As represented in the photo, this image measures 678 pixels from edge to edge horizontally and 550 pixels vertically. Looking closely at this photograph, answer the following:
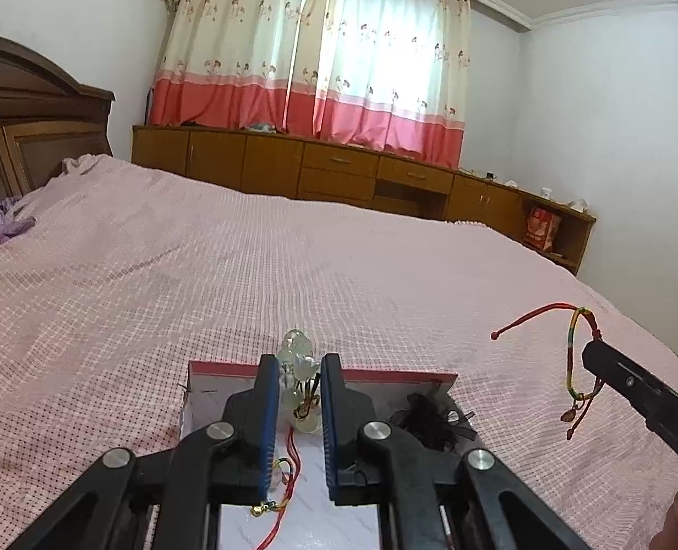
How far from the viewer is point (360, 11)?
1.944 metres

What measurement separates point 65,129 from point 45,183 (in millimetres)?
301

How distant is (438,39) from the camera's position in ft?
6.953

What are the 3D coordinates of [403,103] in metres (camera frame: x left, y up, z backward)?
(-0.516, 1.298, -2.316)

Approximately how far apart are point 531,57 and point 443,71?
3.231 ft

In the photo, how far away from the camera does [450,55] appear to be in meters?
2.160

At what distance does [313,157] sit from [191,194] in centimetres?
121.9

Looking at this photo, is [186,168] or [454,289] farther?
[186,168]

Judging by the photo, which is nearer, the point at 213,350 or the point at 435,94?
the point at 213,350

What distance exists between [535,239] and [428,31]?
5.737ft

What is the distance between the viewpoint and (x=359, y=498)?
63mm

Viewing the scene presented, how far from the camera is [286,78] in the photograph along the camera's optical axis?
200.0 cm

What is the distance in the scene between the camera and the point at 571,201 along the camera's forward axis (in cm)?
180.6

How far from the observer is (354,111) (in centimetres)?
225.8

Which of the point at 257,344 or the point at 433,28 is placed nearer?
the point at 257,344

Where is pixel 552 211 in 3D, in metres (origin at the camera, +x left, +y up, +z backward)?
(-1.440, 0.424, -1.912)

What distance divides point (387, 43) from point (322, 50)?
1.694ft

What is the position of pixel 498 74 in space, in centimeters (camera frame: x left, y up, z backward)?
(-142.7, 171.7, -231.8)

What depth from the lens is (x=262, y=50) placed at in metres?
1.883

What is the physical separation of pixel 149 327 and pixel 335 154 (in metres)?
1.869

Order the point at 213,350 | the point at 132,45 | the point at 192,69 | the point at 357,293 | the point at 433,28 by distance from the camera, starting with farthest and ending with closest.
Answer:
the point at 433,28
the point at 192,69
the point at 132,45
the point at 357,293
the point at 213,350

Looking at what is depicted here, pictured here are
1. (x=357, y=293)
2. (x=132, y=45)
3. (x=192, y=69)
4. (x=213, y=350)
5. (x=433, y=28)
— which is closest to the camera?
(x=213, y=350)

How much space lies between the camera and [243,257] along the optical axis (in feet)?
2.119
